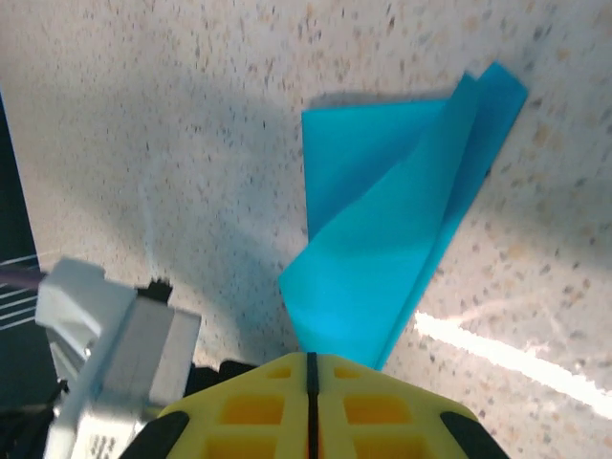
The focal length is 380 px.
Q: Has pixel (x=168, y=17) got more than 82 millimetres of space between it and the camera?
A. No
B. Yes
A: B
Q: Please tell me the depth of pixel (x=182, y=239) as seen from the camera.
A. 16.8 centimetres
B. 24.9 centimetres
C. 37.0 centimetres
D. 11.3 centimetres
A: B
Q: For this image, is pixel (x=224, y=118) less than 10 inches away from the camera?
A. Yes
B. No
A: A
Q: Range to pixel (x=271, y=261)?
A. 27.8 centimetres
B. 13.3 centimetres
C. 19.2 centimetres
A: C
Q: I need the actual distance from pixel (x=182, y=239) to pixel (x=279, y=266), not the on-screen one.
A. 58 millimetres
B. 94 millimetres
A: B
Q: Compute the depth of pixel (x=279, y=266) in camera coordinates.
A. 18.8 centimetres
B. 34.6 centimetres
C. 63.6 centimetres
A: A
